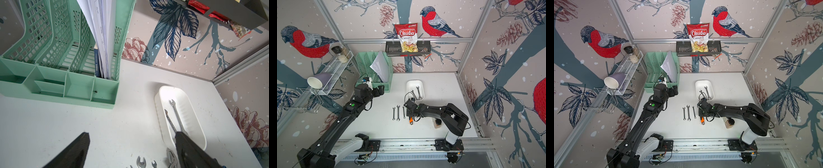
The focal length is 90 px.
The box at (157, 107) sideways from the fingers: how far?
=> right: 111 mm
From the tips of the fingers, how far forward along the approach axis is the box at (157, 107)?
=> 261 mm
